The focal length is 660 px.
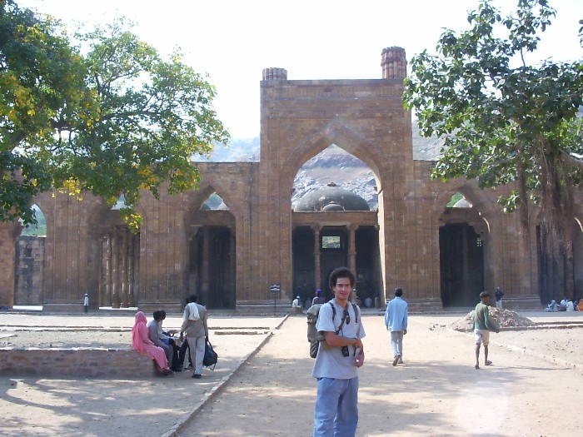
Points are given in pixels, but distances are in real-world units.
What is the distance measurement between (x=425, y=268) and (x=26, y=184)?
21383 millimetres

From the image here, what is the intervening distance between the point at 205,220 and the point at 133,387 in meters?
24.8

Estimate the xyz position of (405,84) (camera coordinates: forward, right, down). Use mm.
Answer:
(11617, 1999, -2358)

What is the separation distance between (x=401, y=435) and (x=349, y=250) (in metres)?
25.7

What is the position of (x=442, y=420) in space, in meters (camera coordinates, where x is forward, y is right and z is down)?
(6.84, 1.57, 2.10)

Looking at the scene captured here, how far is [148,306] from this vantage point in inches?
1156

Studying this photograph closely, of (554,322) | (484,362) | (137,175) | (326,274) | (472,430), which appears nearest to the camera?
(472,430)

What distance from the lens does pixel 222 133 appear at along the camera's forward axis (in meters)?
16.7

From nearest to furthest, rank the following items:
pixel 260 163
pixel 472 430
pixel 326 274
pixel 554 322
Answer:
pixel 472 430 < pixel 554 322 < pixel 260 163 < pixel 326 274

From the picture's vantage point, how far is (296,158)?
2981 centimetres

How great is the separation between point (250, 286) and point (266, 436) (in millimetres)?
22858

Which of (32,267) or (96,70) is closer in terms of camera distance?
(96,70)

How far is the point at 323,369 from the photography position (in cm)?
501

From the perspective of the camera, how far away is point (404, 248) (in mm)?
29375

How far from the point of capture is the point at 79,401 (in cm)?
809

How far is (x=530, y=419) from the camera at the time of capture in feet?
22.3

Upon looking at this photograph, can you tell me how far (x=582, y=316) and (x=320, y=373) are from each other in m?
22.1

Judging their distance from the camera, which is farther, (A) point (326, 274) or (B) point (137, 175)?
(A) point (326, 274)

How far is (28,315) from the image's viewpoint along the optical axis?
91.1ft

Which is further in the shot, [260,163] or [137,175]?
[260,163]

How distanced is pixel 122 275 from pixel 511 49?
113 feet

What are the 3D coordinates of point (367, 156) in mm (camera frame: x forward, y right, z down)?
(30188, 3483, -2855)

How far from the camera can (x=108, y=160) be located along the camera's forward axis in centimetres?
1390
